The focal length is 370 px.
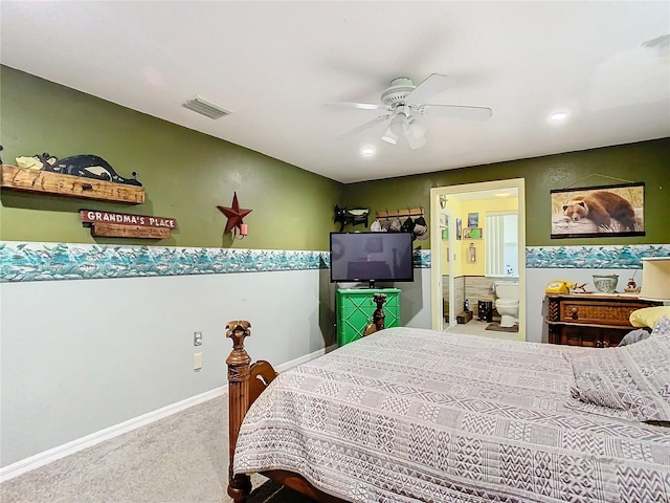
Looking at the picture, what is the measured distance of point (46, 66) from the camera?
218 centimetres

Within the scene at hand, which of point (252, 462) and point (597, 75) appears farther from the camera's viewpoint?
point (597, 75)

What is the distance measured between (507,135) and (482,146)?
334mm

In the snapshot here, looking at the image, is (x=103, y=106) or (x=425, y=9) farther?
(x=103, y=106)

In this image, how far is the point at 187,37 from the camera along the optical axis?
1.90 metres

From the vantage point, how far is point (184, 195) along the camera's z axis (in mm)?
3174

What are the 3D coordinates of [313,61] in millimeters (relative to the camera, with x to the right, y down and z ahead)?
(-124, -1100, 2129)

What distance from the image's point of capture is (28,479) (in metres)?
2.11

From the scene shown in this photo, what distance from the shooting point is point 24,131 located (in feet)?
7.32

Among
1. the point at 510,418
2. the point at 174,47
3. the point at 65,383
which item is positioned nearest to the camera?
the point at 510,418

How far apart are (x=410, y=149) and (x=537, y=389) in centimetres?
279

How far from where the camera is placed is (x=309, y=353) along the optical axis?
459cm

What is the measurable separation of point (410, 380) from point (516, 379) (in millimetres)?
499

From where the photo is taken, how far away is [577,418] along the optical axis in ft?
4.19

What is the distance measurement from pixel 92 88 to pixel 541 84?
2973mm

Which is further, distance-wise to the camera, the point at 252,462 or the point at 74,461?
the point at 74,461

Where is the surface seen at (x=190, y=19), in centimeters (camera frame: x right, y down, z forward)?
(-69, -111, 176)

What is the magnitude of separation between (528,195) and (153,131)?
12.6 feet

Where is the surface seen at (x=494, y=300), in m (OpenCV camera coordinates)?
(3.01, 0.92, 6.94)

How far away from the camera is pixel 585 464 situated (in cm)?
112

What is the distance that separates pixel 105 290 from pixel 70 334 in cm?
34

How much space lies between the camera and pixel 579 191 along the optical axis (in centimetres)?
385

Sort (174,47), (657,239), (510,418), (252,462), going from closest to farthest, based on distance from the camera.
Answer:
(510,418) → (252,462) → (174,47) → (657,239)
